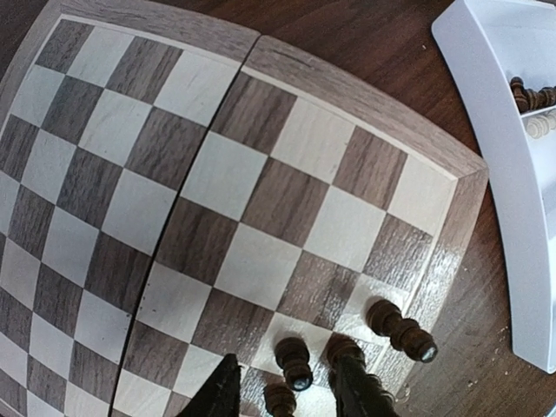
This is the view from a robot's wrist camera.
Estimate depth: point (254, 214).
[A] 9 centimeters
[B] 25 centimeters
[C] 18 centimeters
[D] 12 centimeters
D
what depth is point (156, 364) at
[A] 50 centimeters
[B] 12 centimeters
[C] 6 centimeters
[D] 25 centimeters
B
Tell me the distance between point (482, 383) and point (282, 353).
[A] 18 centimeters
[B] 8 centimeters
A
